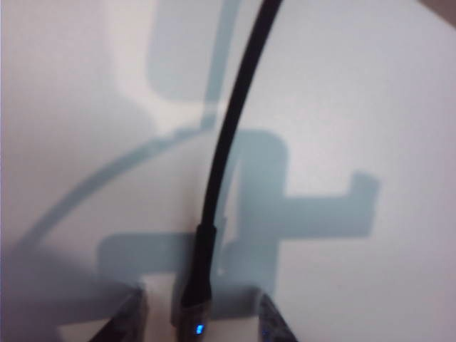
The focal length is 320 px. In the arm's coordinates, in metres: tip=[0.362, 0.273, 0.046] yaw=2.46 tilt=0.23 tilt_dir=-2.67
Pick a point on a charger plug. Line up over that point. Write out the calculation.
Charger plug: pixel (197, 295)
Where the gripper would land: (201, 295)
Offset right in the image ≈ -0.001 m
Offset up in the image ≈ 0.002 m
Image right, in the arm's axes = (cos(yaw), sin(yaw)) = (cos(2.46), sin(2.46)) = (-0.777, 0.630)
Image up, in the arm's axes = (-sin(yaw), cos(yaw)) = (-0.630, -0.777)
Move = offset right · image right + offset up · image up = -0.001 · (-0.777, 0.630) + 0.002 · (-0.630, -0.777) = (0.000, -0.002) m
New position = tip + move = (0.362, 0.273) + (0.000, -0.002) = (0.362, 0.271) m
Length of the move = √(0.000² + (-0.002)²) = 0.002 m
Lined up before moving (within 0.02 m)? 0.002 < 0.02, so yes
